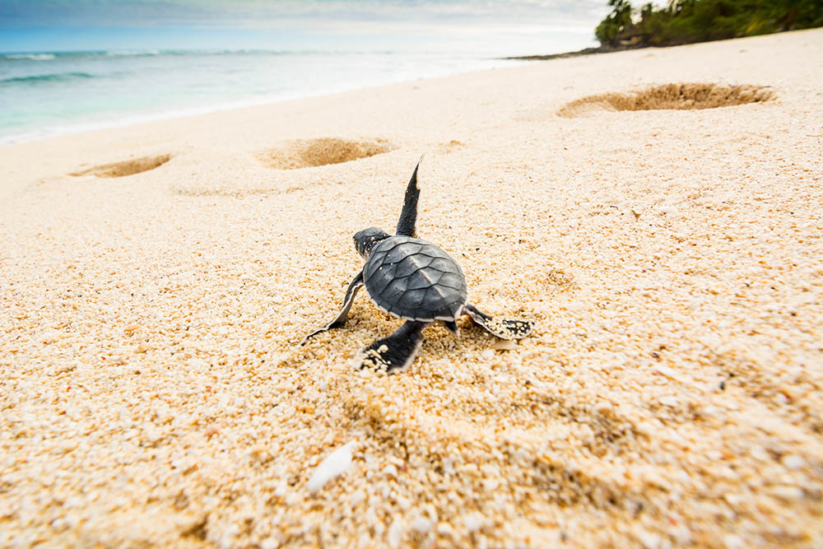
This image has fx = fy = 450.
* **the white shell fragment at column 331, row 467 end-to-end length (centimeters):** 1.9
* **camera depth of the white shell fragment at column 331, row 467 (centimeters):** 12.5
